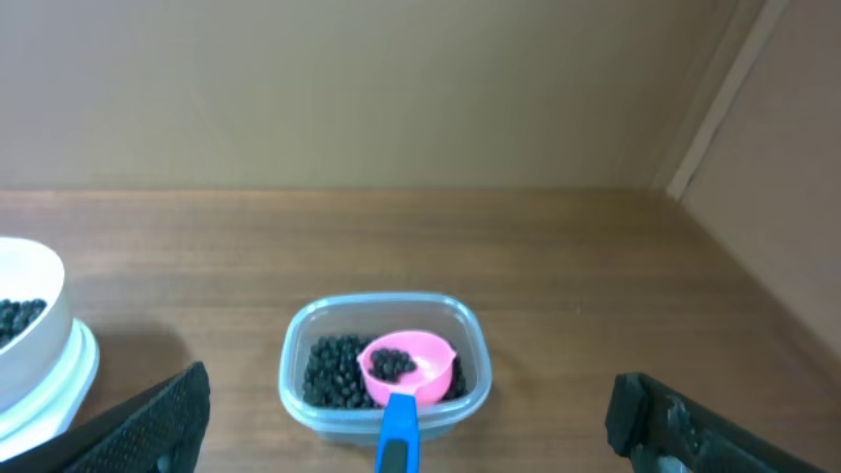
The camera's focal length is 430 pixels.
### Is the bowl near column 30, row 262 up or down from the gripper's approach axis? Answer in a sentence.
In gripper coordinates, the vertical direction toward the bowl near column 30, row 262 is down.

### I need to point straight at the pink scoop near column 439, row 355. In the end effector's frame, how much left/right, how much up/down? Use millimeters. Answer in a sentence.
Aligning the claw with the pink scoop near column 439, row 355 in the gripper frame takes 18 millimeters right and 167 millimeters down.

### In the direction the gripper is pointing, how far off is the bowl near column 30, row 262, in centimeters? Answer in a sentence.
The approach depth from the fingertips to the bowl near column 30, row 262 is about 24.5 centimeters.

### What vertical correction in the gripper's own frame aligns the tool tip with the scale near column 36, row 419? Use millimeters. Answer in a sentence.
For the arm to point straight at the scale near column 36, row 419, its up/down shift in the gripper's frame is 188 millimeters down.

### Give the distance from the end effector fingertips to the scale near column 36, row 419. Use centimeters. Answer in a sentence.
Distance from the claw tips to the scale near column 36, row 419 is estimated at 37.9 centimeters.

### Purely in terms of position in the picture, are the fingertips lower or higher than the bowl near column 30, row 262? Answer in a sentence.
The fingertips are lower in the picture.

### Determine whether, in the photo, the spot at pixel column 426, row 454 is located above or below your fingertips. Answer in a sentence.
In the photo, the spot at pixel column 426, row 454 is below the fingertips.

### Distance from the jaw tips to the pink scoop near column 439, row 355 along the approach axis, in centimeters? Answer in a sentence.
The axial distance from the jaws to the pink scoop near column 439, row 355 is 21.0 centimeters.

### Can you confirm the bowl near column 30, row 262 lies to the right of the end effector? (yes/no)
No

